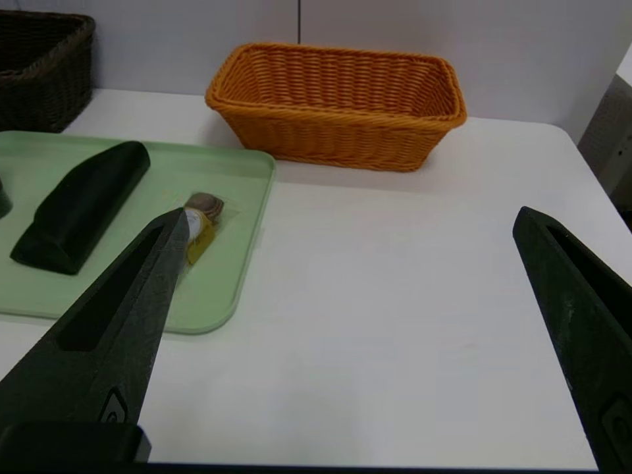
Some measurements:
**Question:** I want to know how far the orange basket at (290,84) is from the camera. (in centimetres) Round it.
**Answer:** The orange basket at (290,84) sits about 62 cm away.

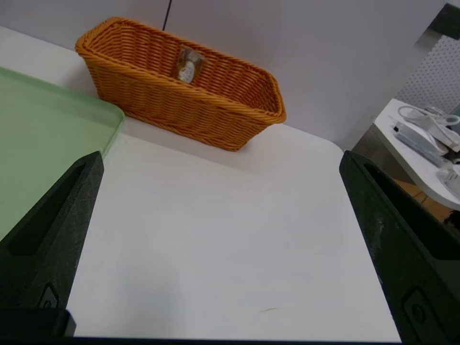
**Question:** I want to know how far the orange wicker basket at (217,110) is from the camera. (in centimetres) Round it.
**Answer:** The orange wicker basket at (217,110) sits about 41 cm away.

